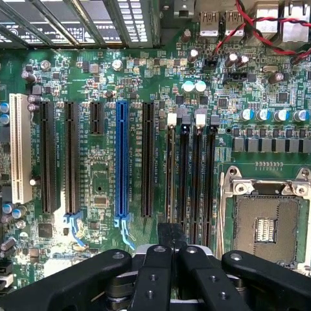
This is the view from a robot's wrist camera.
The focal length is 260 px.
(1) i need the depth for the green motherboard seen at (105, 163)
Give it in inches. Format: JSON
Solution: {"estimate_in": 8.1}
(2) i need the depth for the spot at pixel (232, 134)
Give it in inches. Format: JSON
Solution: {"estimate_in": 7.9}
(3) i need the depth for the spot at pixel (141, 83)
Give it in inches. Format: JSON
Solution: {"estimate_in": 7.9}
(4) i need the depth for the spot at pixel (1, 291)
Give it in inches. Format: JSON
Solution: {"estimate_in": 8.2}
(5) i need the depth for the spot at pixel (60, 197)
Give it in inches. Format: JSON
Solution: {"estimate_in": 8.2}
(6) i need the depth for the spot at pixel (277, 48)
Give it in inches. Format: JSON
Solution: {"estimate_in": 7.2}
